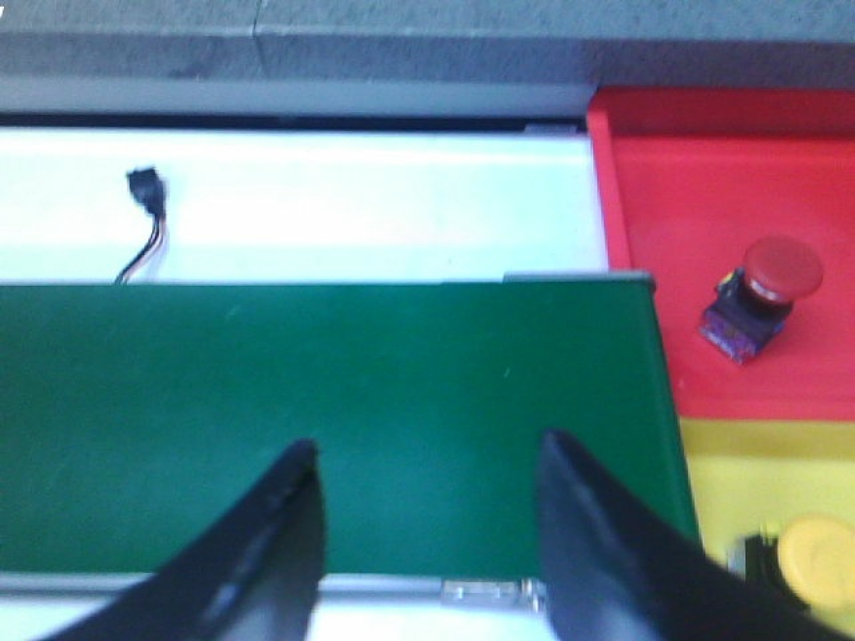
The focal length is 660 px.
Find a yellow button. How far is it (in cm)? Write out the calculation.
Position in the image: (815, 544)
Opposite edges: (816, 516), (816, 606)
Size in the image = 606 − 516 = 90 px
Real size ≈ 3.5 cm
Distance = focal length × real size ÷ size in the image = 660 × 3.5 ÷ 90 = 25.7 cm
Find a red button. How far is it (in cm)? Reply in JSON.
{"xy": [782, 267], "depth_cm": 33.2}
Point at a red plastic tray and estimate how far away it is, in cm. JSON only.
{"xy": [708, 170], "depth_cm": 46.6}
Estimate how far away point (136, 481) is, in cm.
29.3
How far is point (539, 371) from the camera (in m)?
0.32
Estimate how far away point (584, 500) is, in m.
0.09
